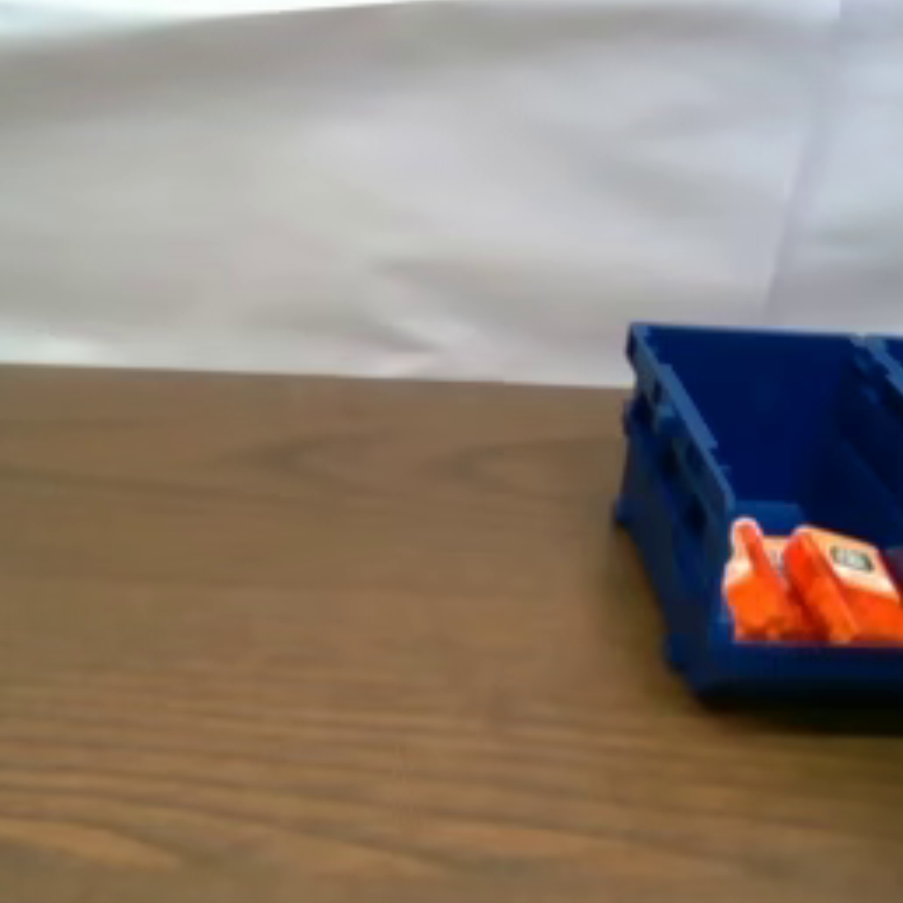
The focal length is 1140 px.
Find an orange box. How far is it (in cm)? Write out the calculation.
Position in the image: (838, 568)
Endpoints: (808, 526), (882, 645)
Size in the image = √((882 - 808)² + (645 - 526)²) = 140 px
True size ≈ 4.8 cm
Distance = focal length · true size / size in the image = 1140 · 4.8 / 140 = 39.1 cm
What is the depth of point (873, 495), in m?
0.431
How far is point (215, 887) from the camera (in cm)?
31.4
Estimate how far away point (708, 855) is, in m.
0.332
